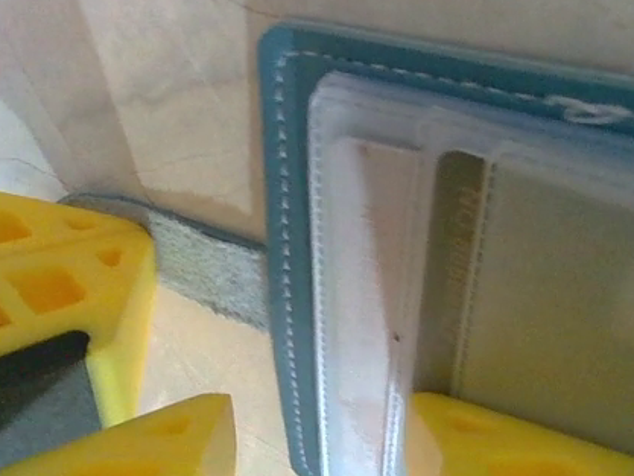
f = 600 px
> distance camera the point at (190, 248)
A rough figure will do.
0.12 m
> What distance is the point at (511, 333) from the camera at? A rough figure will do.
0.08 m
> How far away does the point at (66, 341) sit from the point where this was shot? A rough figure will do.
0.09 m
